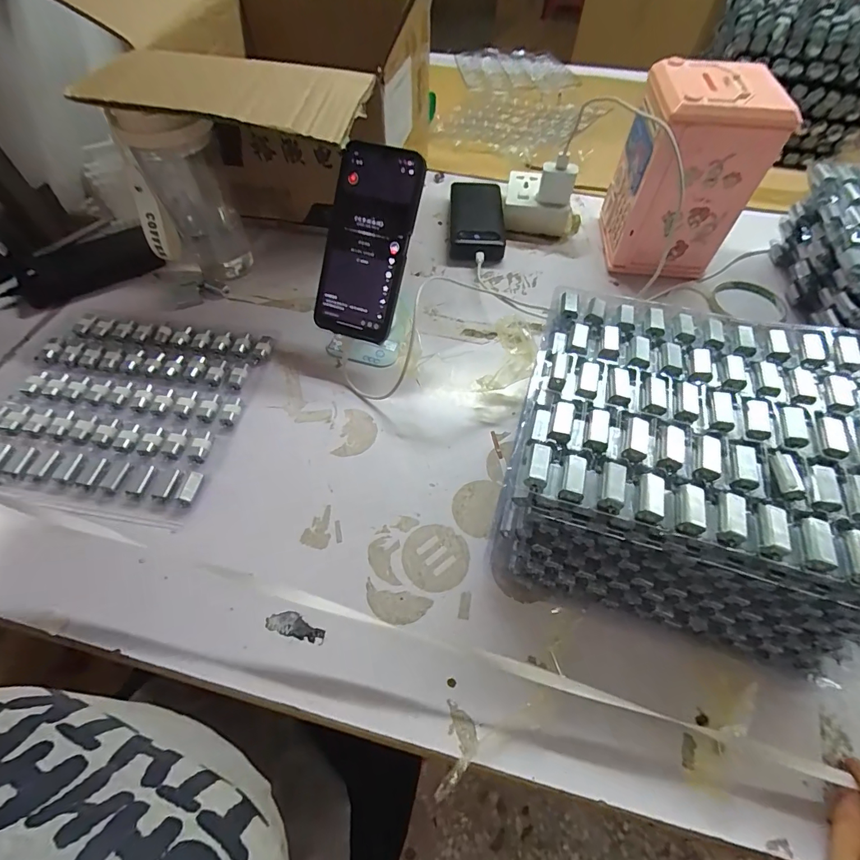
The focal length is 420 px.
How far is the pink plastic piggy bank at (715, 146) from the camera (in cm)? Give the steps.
Endpoints: (738, 61), (663, 276)
True size ≈ 26.9 cm
Size in the image = sqrt((738 - 663)^2 + (276 - 61)^2) = 228 px
Depth = focal length * true size / size in the image = 420 * 26.9 / 228 = 49.6 cm
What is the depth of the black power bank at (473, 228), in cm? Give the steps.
Endpoints: (473, 182), (473, 262)
True size ≈ 11.2 cm
Size in the image = 262 - 182 = 80 px
Depth = focal length * true size / size in the image = 420 * 11.2 / 80 = 58.8 cm
